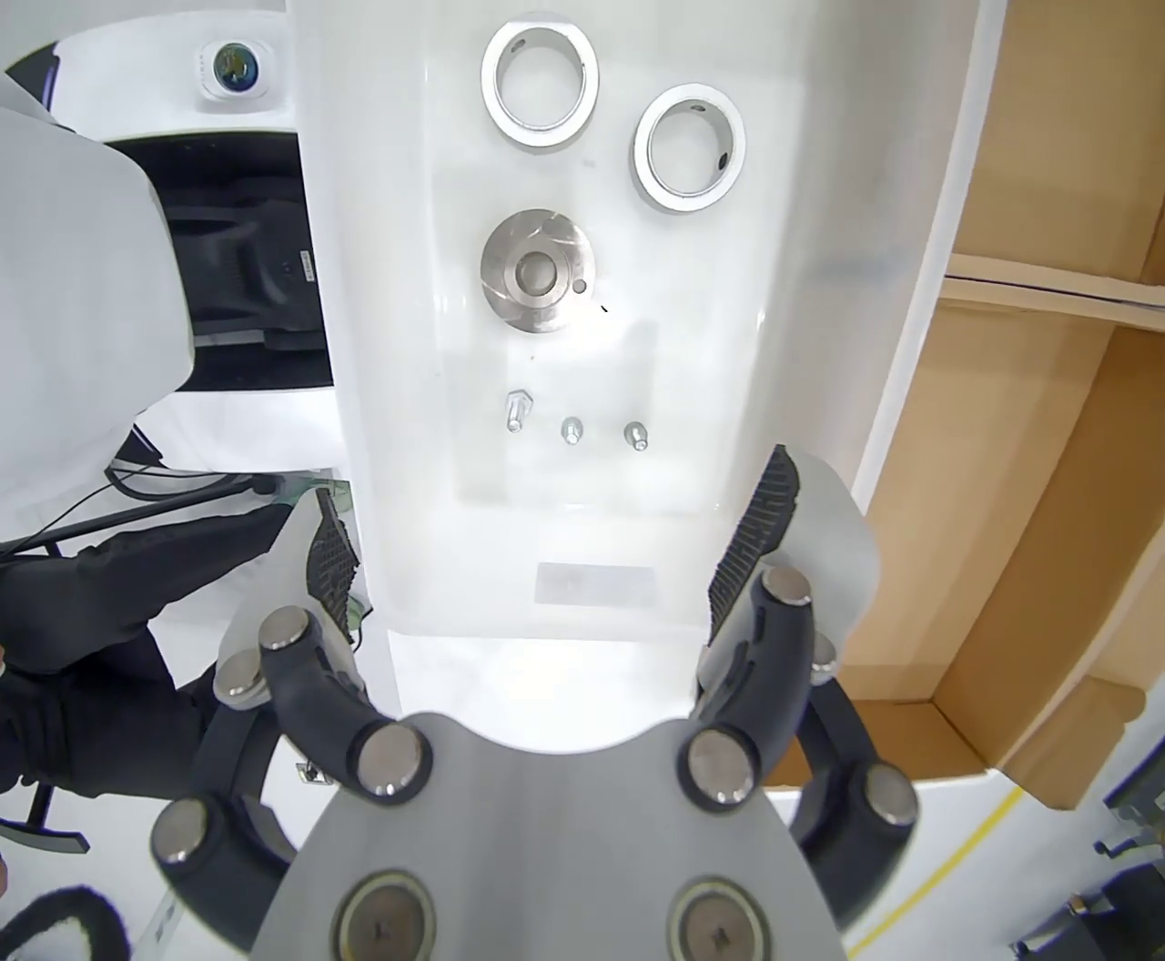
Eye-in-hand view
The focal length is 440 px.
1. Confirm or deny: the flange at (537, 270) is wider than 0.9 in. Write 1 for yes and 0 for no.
1
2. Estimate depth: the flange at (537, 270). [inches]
7.9 in
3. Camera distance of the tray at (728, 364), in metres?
0.235 m
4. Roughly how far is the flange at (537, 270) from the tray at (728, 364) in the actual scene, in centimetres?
11.4 cm
